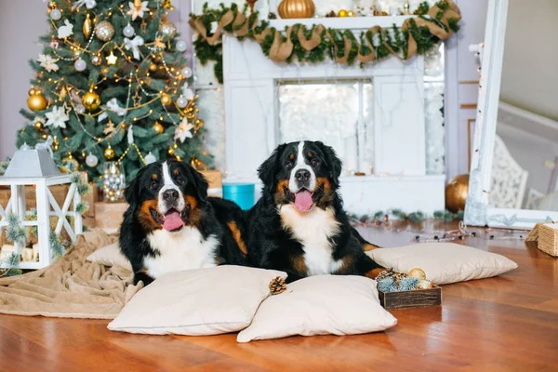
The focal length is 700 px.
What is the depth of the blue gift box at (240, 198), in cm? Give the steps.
Endpoints: (222, 196), (254, 196)
Actual size ≈ 29.4 cm
Apparent size = 254 - 222 = 32 px
Depth = focal length · actual size / apparent size = 700 · 29.4 / 32 = 643.1 cm
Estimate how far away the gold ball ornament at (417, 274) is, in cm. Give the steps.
Endpoints: (408, 271), (426, 278)
Actual size ≈ 8.7 cm
Apparent size = √((426 - 408)² + (278 - 271)²) = 19 px
Depth = focal length · actual size / apparent size = 700 · 8.7 / 19 = 320.5 cm
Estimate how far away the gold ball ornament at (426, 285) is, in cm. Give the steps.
Endpoints: (417, 285), (434, 285)
Actual size ≈ 7.7 cm
Apparent size = 434 - 417 = 17 px
Depth = focal length · actual size / apparent size = 700 · 7.7 / 17 = 317.1 cm
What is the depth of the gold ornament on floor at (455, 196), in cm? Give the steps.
Endpoints: (457, 175), (455, 213)
Actual size ≈ 36.0 cm
Apparent size = √((457 - 455)² + (213 - 175)²) = 38 px
Depth = focal length · actual size / apparent size = 700 · 36.0 / 38 = 663.2 cm
